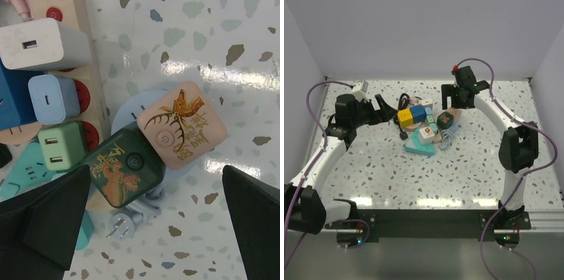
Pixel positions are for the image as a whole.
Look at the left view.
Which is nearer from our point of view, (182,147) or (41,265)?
(41,265)

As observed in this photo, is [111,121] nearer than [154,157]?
No

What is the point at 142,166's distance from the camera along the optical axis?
18.9 cm

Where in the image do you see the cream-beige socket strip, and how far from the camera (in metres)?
(94, 75), 0.253 metres

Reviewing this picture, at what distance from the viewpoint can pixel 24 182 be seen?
283 mm

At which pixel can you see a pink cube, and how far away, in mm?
(182, 125), 177 mm

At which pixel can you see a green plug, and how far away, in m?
(63, 146), 0.215 m

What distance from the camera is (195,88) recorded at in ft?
0.57

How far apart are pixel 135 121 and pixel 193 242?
0.605 ft

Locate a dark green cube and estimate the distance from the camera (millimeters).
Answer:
(121, 169), 193 millimeters

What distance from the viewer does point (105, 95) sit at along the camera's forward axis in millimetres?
275

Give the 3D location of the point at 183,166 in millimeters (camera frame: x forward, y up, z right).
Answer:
(183, -21, 35)

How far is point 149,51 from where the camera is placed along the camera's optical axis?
0.25 m

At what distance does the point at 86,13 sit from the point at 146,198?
0.692 feet

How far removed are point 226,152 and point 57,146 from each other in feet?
0.60

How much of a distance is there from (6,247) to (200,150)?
140 millimetres

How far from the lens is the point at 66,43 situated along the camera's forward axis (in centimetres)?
18.7

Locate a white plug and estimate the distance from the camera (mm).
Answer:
[43, 43], 183 mm

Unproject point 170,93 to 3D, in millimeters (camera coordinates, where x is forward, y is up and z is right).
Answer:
(175, 35, 23)

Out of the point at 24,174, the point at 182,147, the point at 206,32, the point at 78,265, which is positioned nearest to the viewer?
the point at 182,147

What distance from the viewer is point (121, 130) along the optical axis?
190 millimetres

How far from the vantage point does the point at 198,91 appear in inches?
6.78

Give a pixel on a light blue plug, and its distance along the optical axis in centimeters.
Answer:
[54,98], 20.7 centimeters
